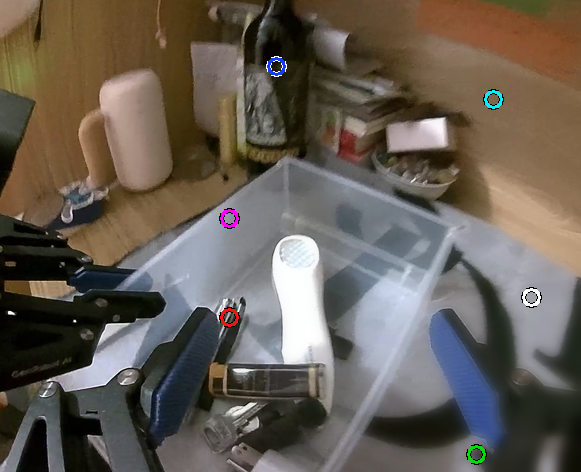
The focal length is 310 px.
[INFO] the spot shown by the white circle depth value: 0.24 metres
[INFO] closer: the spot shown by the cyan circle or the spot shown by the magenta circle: The spot shown by the magenta circle
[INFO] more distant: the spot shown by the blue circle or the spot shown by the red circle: The spot shown by the blue circle
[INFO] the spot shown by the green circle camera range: 0.15 metres
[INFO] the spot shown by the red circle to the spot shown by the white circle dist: 0.29 metres
